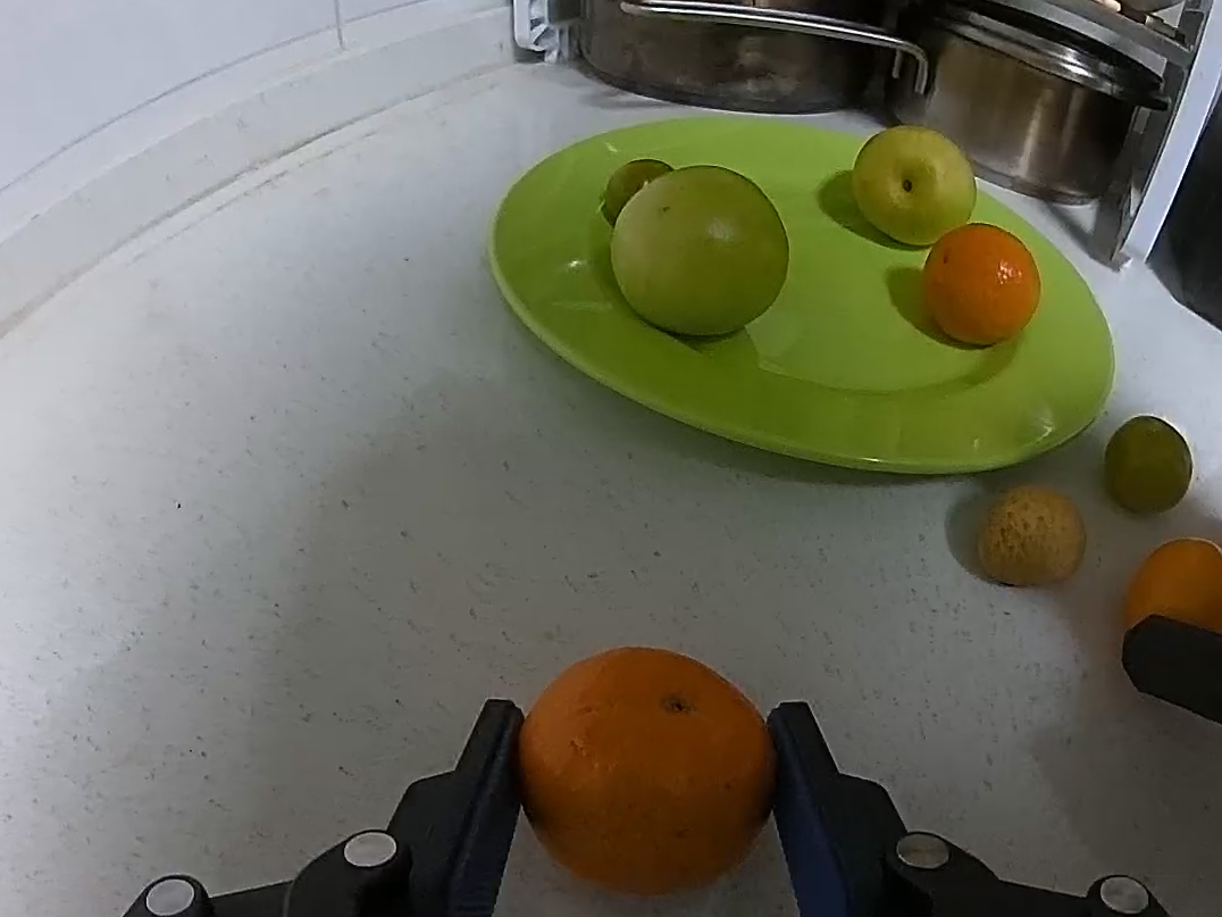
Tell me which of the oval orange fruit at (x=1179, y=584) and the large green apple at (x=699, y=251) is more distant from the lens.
The large green apple is further away.

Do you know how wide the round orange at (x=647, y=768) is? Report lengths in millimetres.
39 mm, roughly.

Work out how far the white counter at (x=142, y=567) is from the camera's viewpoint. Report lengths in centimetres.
That's 15.2 cm.

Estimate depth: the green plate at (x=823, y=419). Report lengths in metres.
It's about 0.168 m away.

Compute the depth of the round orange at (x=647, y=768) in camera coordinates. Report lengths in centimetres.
Roughly 9.7 cm from the viewpoint.

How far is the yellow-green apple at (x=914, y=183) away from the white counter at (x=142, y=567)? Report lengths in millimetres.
Looks like 281 mm.

